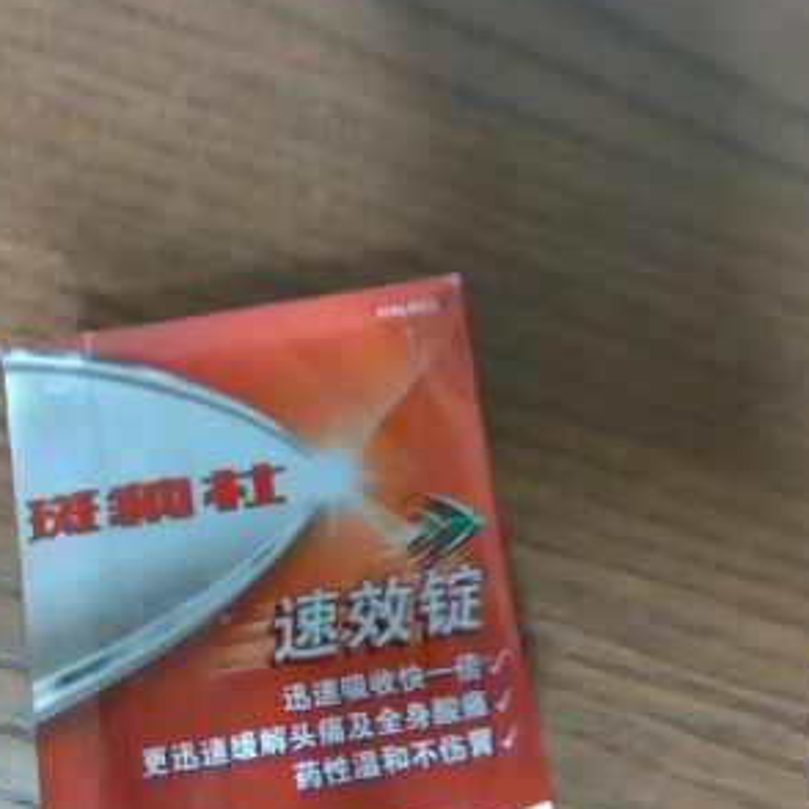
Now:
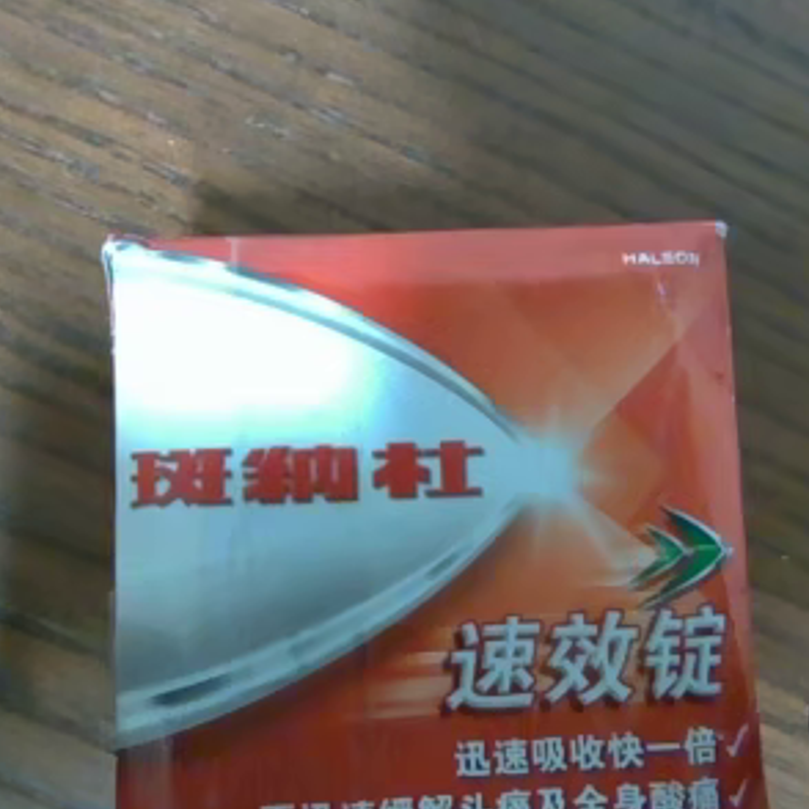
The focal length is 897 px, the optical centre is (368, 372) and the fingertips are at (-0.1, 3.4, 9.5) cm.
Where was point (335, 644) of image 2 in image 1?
[186, 624]
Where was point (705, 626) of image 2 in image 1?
[464, 578]
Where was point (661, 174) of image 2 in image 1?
[453, 236]
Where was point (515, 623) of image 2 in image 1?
[320, 593]
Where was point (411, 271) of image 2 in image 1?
[219, 341]
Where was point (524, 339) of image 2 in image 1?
[307, 382]
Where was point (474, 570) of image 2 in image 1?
[285, 557]
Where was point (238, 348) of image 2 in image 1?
[95, 414]
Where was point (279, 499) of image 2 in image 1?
[135, 522]
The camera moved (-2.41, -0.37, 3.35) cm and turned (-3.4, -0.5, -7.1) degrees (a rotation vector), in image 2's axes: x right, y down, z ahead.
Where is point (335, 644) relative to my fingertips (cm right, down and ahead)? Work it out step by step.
In image 1: (186, 624)
Lens distortion: small
Corrected for the turn = (186, 624) rotated by (3.4, 0.5, 7.1) degrees = (171, 544)
Shift in x = 171 - 335 = -164 px
Pixels from centre = 171 - 368 = -197 px
Depth = (focal length × move right - pixels from centre × move ahead) / shift = (897 × (-2.41) - (-197) × 3.35) / (-164) = (-2161.77 - (-659.95)) / (-164) = -1501.82 / (-164) = 9.2 cm
Right of the camera = (x - centre x) × depth / focal length = (335 - 368) × 9.2 / 897 = -0.3 cm
Down from the camera = (y - centre y) × depth / focal length = (644 - 372) × 9.2 / 897 = 2.8 cm
From the fingertips = (right, down, depth) - fingertips = (-0.3, 2.8, 9.2) - (-0.1, 3.4, 9.5) = (-0.2, -0.6, -0.3) cm
Between the fingers? yes
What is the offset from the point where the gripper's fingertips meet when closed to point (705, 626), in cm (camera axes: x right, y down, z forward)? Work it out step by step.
In image 1: (464, 578)
Lens distortion: small
Corrected for the turn = (464, 578) rotated by (3.4, 0.5, 7.1) degrees = (448, 534)
Shift in x = 448 - 705 = -257 px
Pixels from centre = 448 - 368 = 80 px
Depth = (focal length × move right - pixels from centre × move ahead) / shift = (897 × (-2.41) - 80 × 3.35) / (-257) = (-2161.77 - 268) / (-257) = -2429.77 / (-257) = 9.5 cm
Right of the camera = (x - centre x) × depth / focal length = (705 - 368) × 9.5 / 897 = 3.6 cm
Down from the camera = (y - centre y) × depth / focal length = (626 - 372) × 9.5 / 897 = 2.7 cm
From the fingertips = (right, down, depth) - fingertips = (3.6, 2.7, 9.5) - (-0.1, 3.4, 9.5) = (3.7, -0.7, 0.0) cm
Between the fingers? maybe
